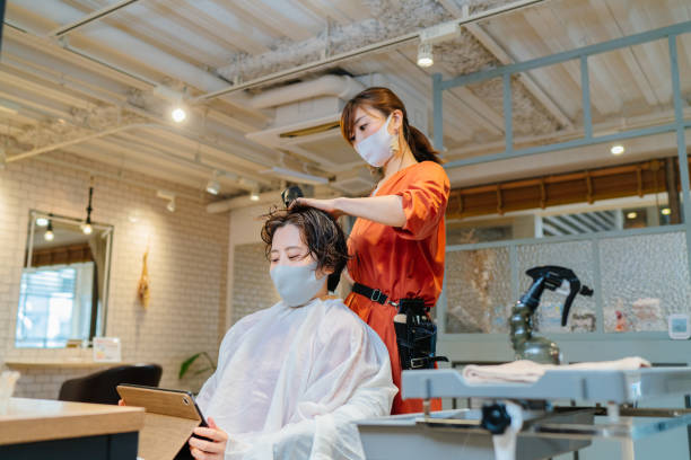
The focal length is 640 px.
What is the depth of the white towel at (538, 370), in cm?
85.9
